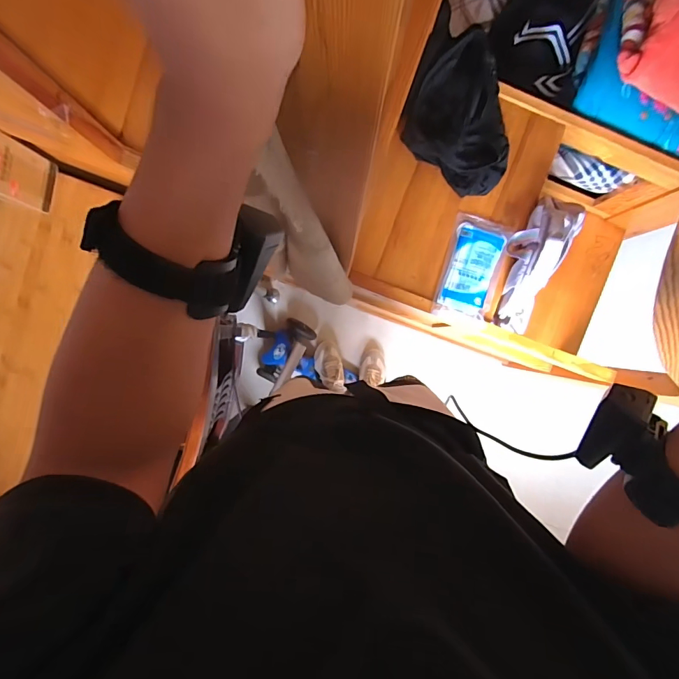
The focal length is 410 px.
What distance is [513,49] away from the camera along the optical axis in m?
1.017

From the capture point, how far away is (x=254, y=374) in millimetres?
1499

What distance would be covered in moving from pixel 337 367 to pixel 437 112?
80.6 cm

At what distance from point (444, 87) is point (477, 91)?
0.076 metres

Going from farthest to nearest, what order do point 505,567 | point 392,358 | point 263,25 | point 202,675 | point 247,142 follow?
point 392,358, point 505,567, point 202,675, point 247,142, point 263,25

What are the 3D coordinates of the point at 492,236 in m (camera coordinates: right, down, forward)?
(0.341, -0.220, 0.904)

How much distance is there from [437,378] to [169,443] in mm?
1235

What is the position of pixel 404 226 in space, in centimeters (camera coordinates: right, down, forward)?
(14.9, -24.1, 91.7)

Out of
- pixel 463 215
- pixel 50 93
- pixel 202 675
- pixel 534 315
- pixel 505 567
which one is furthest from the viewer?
pixel 534 315

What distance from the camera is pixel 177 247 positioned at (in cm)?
21.5

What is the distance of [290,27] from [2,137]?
72.6cm

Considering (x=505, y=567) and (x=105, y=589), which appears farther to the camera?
(x=505, y=567)

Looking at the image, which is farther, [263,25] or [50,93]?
[50,93]

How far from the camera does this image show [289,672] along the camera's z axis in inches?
9.26

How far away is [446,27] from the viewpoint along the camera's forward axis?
85.3 centimetres

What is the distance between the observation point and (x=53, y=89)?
1.542ft

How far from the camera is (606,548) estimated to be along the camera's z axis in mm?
281

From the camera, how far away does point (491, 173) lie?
35.15 inches

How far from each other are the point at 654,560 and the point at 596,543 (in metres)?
0.046

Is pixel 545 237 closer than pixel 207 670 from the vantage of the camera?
No

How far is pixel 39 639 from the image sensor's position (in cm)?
17.6

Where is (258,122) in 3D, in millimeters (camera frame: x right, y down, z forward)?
(-34, -93, 190)

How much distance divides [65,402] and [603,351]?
1.346 metres
